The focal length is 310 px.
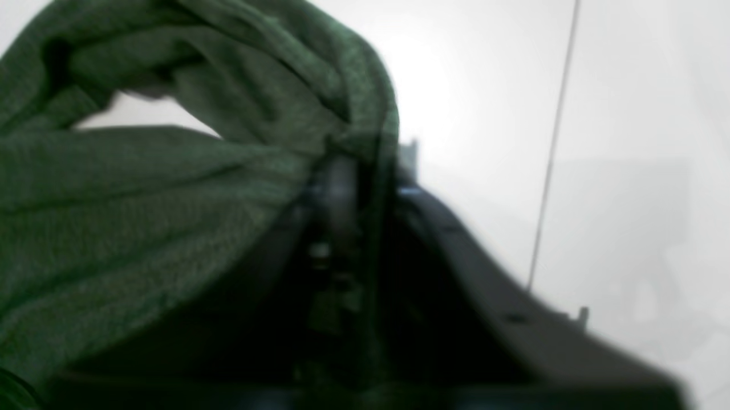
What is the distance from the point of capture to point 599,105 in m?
0.114

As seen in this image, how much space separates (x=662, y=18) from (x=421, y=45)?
8.4cm

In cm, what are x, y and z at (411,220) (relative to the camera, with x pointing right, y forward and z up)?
(1.3, 8.6, -0.4)

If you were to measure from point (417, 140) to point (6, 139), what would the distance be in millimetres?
147

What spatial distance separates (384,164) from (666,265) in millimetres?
121

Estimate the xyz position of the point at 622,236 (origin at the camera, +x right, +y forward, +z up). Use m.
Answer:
(0.101, 0.122, -0.012)

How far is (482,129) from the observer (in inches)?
4.64

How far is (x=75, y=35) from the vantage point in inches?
3.98

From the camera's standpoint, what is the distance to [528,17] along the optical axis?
109mm

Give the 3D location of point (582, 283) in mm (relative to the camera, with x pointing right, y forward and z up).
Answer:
(88, 127, -32)

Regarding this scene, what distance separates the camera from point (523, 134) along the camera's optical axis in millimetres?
117

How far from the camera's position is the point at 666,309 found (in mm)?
127

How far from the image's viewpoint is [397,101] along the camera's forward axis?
116mm

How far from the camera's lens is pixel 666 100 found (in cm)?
11.2

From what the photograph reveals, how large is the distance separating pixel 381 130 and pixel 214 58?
0.060 m

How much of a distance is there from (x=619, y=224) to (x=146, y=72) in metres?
0.183

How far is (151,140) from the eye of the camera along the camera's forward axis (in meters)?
0.112

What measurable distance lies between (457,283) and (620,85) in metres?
0.105
